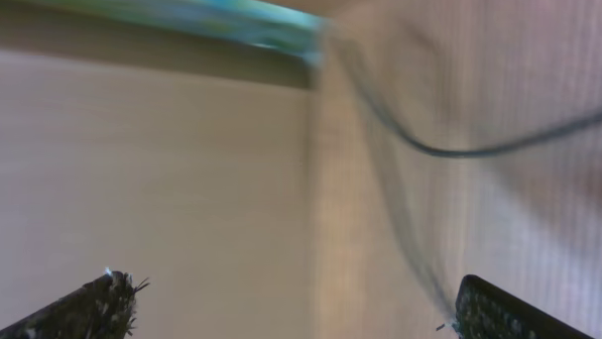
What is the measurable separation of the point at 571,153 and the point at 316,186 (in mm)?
209

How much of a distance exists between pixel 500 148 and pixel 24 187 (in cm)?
30.3

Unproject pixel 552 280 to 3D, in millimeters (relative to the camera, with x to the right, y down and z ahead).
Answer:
(128, 57, 165)

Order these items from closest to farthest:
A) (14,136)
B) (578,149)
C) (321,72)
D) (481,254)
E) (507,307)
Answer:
1. (507,307)
2. (578,149)
3. (481,254)
4. (14,136)
5. (321,72)

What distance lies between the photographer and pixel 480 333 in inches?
3.29

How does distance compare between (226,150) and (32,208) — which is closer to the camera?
(32,208)

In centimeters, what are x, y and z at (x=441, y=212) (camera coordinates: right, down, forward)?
(9.2, 2.8, 21.5)

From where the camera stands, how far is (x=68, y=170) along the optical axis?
232mm

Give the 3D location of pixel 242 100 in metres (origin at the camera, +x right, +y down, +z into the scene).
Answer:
(-0.054, -0.064, 0.302)

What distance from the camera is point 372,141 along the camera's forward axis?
10.40 inches

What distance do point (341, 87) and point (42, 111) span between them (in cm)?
22.7

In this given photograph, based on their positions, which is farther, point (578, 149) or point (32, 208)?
point (32, 208)

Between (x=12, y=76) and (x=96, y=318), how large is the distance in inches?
8.60

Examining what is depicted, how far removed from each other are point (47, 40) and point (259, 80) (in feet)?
0.526

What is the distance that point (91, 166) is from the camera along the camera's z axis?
24.0 cm

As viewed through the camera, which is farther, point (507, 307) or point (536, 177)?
point (536, 177)

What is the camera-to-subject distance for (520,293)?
0.581 feet

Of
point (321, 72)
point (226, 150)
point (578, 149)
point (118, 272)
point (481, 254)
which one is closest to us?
point (578, 149)

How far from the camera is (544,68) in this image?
0.541ft

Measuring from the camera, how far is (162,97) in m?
0.263

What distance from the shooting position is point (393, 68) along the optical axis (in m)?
0.244

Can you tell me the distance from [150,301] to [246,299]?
0.088 metres

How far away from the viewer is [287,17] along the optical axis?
31.2 centimetres
